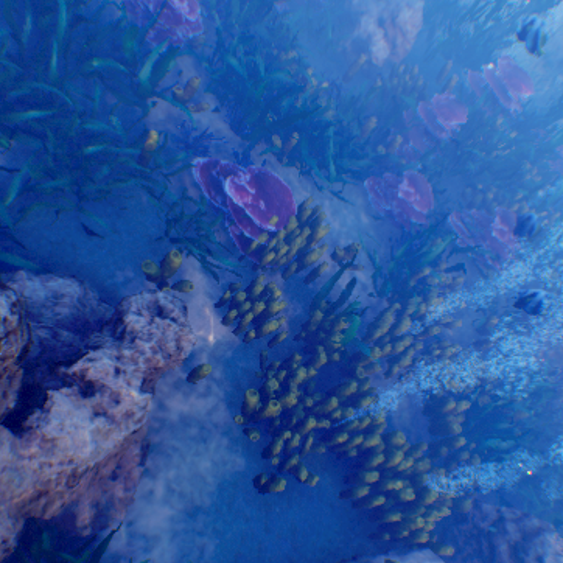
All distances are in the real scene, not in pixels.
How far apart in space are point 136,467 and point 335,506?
2687mm

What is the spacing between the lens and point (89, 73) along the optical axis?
6860mm

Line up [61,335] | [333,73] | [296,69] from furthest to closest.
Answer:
[333,73], [296,69], [61,335]

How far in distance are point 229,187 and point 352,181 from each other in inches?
142

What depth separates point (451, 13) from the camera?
15545 millimetres

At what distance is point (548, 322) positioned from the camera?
9721mm

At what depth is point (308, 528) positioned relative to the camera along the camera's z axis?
587 cm

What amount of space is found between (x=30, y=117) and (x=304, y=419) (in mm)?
5009

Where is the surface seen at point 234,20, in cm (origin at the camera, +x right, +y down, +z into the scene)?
(-87, -465, 959)

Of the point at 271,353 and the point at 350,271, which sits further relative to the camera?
the point at 350,271

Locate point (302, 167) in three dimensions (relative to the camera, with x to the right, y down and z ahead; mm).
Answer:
(370, -1995, 9210)

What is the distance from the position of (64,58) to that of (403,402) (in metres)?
6.70

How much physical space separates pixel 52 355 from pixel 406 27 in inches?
425

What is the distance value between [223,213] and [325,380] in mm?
2868

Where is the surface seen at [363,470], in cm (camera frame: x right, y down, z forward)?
(106, 248, 627)

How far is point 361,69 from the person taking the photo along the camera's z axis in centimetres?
1199

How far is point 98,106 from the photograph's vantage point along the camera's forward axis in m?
6.84

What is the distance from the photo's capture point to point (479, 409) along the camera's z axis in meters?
7.93

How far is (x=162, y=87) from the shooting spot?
8.14m

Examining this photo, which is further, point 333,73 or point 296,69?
point 333,73

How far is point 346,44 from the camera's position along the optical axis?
11.8m

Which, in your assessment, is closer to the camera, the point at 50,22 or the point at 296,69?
the point at 50,22

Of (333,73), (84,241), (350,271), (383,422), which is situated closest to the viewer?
(84,241)
